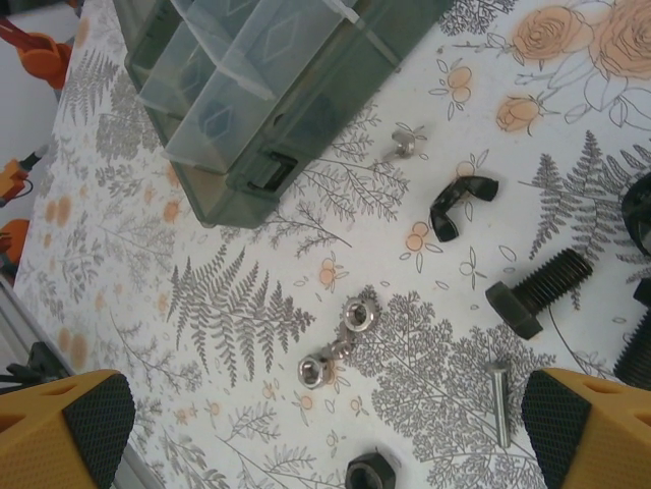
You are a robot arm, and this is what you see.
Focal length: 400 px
### If I poke the slim silver screw at x=495, y=369 on its left side, will it slide toward the centre of the photo?
no

### Filling the blank in 'the dark hex nut at x=369, y=471 is to the ___ of the slim silver screw at x=495, y=369', which word makes it false, right or left?
right

### Reading the image from its top edge downward, does the slim silver screw at x=495, y=369 come before the dark hex nut at x=369, y=471?
yes

